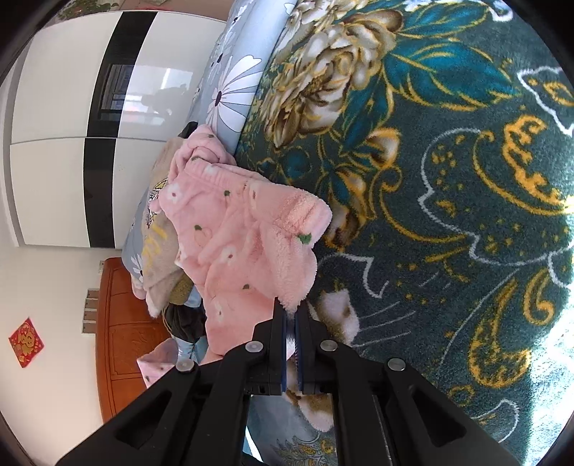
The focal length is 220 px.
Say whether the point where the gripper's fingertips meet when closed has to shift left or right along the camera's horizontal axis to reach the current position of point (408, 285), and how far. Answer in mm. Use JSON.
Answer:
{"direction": "right", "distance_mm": 72}

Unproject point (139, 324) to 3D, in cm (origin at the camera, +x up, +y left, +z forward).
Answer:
(-50.4, 94.9, 113.4)

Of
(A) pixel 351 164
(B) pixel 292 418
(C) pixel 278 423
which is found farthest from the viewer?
(C) pixel 278 423

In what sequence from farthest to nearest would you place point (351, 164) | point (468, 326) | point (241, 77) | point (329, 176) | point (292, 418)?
point (241, 77), point (292, 418), point (329, 176), point (351, 164), point (468, 326)

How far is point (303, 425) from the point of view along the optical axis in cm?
19.6

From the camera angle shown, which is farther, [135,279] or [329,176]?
[135,279]

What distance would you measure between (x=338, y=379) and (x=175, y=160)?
43.2 centimetres

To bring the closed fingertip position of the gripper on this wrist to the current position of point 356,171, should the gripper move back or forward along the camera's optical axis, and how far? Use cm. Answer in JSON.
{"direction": "forward", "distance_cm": 2.5}

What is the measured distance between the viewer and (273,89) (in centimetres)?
26.9

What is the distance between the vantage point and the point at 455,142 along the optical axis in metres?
0.087

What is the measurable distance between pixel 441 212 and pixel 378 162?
2.28 inches

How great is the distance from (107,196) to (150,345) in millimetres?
1240

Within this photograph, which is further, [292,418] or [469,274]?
[292,418]

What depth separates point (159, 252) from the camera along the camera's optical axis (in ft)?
1.482

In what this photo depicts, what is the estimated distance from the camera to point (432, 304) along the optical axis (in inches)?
4.01

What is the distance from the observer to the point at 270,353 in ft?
0.259

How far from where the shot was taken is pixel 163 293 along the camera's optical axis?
474 mm

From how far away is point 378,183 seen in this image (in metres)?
0.137

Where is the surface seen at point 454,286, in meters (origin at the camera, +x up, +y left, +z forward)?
(-0.021, -0.089, 0.091)

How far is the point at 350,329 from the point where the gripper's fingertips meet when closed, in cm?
6.0

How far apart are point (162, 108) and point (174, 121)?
0.486ft

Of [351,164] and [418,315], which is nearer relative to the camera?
[418,315]

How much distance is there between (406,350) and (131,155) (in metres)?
1.847

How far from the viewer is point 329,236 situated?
17.8 cm

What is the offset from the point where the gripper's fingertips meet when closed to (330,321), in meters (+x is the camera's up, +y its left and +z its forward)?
(-0.026, -0.036, 0.045)

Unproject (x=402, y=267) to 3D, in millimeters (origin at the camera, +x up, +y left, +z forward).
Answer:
(-13, -71, 122)

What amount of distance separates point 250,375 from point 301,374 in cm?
1.9
